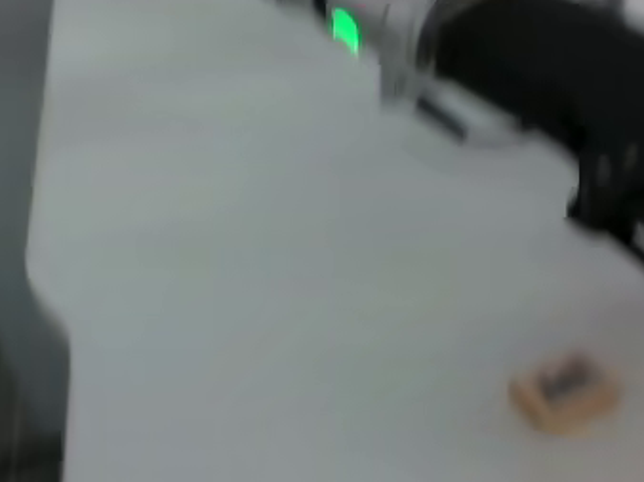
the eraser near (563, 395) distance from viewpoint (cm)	41.1
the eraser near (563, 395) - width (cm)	3.4
